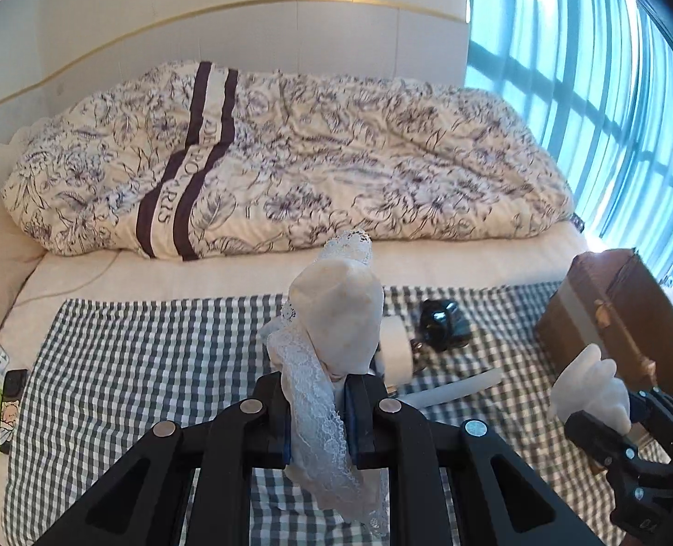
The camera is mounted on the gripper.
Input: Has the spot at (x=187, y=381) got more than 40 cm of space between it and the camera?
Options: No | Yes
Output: No
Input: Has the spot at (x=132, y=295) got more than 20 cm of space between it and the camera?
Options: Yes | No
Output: Yes
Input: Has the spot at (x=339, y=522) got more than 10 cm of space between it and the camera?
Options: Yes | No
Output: Yes
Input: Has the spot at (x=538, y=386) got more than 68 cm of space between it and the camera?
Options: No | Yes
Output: No
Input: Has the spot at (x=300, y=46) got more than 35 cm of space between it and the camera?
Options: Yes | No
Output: Yes
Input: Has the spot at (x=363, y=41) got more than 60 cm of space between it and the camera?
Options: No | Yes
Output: Yes
